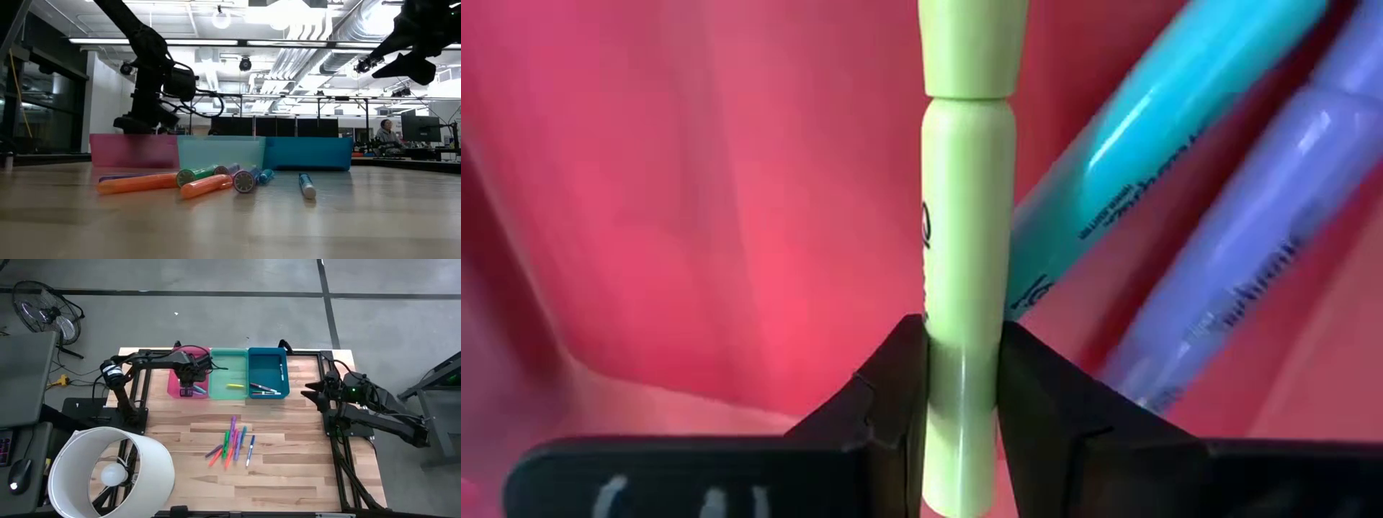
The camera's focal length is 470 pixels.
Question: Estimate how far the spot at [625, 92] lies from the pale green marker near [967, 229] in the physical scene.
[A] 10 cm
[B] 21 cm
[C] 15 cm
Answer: A

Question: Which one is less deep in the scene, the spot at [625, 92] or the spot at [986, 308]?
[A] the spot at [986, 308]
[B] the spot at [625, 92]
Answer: A

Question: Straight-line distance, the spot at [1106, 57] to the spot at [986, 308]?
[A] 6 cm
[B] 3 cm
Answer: A

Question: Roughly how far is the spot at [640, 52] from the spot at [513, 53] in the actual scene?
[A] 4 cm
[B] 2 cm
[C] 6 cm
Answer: A

